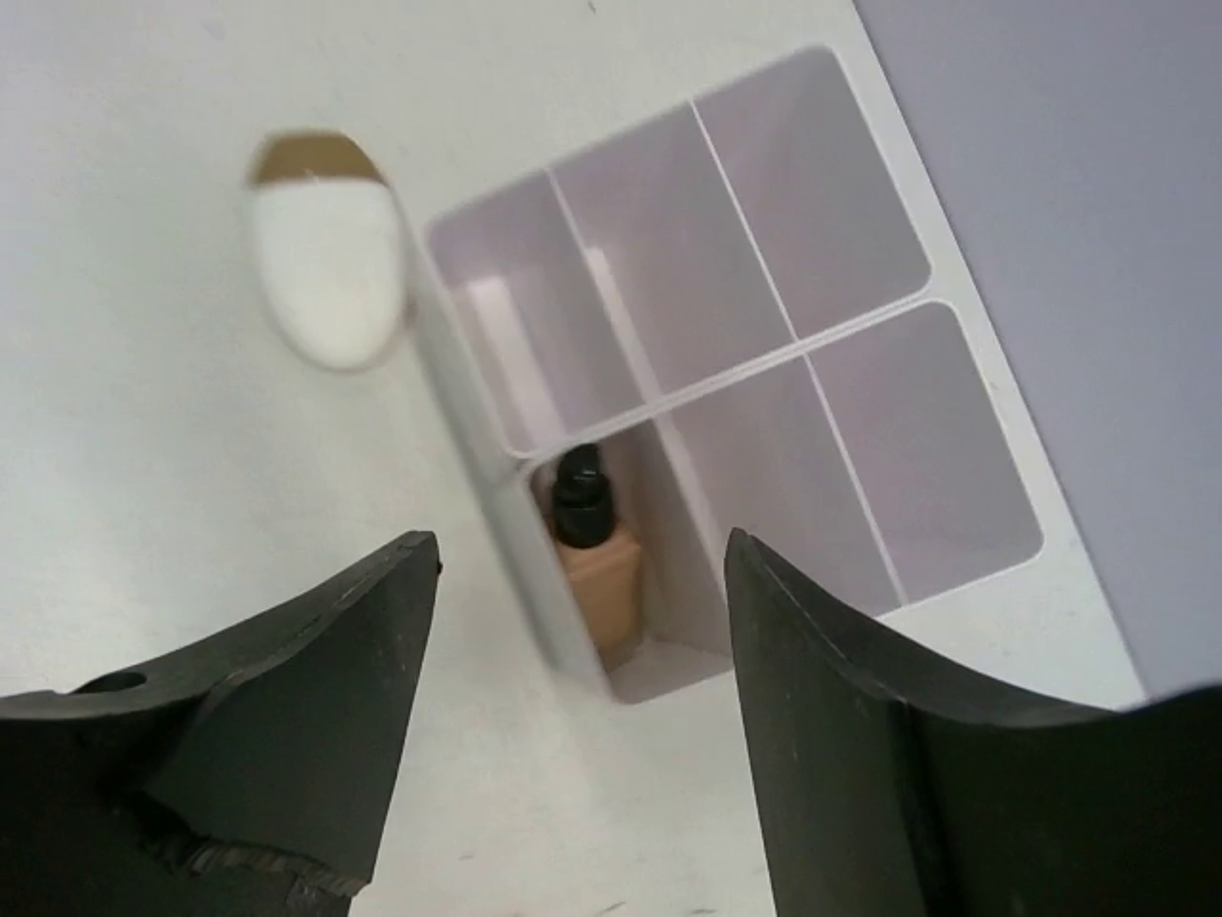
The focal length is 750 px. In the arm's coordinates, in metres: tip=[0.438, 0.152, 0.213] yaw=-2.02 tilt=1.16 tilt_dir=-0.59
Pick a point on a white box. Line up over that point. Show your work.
White box: pixel (764, 287)
Spot straight below the gripper: (460, 608)
Gap right in the image ≈ 0.089 m
Gap up in the image ≈ 0.111 m
Image right, in the arm's axes = (cos(yaw), sin(yaw)) = (cos(-2.02), sin(-2.02)) = (-0.434, -0.901)
Image up, in the arm's axes = (-sin(yaw), cos(yaw)) = (0.901, -0.434)
Move = gap right × image right + gap up × image up = 0.089 × (-0.434, -0.901) + 0.111 × (0.901, -0.434) = (0.061, -0.128) m
Goal = tip + move = (0.438, 0.152) + (0.061, -0.128) = (0.499, 0.024) m
Distance to move = √(0.061² + (-0.128)²) = 0.142 m
Lined up already (within 0.02 m)? 0.142 ≥ 0.02, so no
